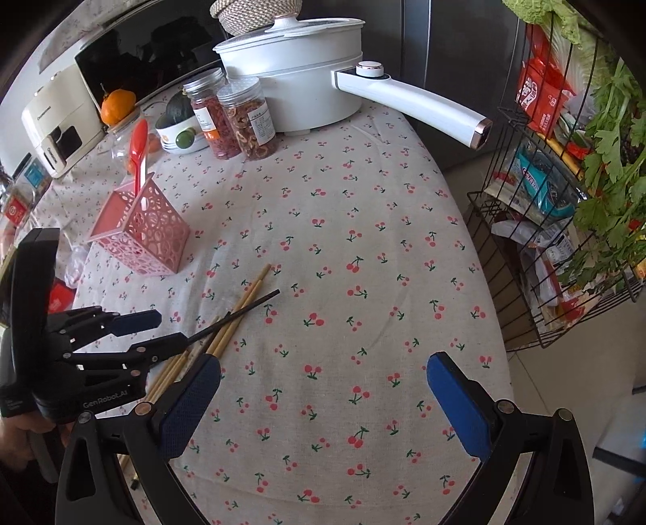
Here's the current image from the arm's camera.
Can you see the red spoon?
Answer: Yep.
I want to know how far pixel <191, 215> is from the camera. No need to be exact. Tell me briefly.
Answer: Somewhere near 291 mm.
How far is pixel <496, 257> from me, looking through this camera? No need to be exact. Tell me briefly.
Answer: 357 mm.
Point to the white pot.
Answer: <298, 80>
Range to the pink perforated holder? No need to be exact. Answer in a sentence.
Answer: The depth is 194 mm.
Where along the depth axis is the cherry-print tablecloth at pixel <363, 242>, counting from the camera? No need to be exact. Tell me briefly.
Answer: Approximately 245 mm.
